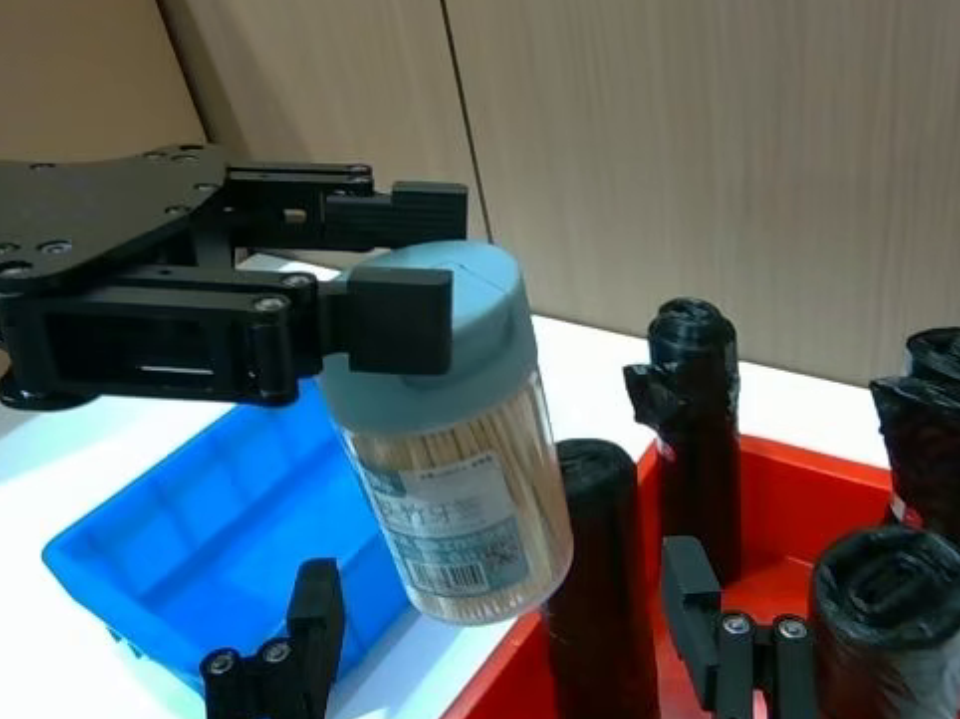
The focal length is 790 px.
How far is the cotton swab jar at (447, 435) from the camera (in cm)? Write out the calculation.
Real span ≈ 4.5 cm
Opposite edges: (349, 454), (549, 416)
Span in the image = √((549 − 349)² + (454 − 416)²) = 204 px
Depth = focal length × real span / span in the image = 790 × 4.5 / 204 = 17.4 cm
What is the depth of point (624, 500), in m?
0.278
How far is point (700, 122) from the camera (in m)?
0.523
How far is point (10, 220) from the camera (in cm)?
14.6
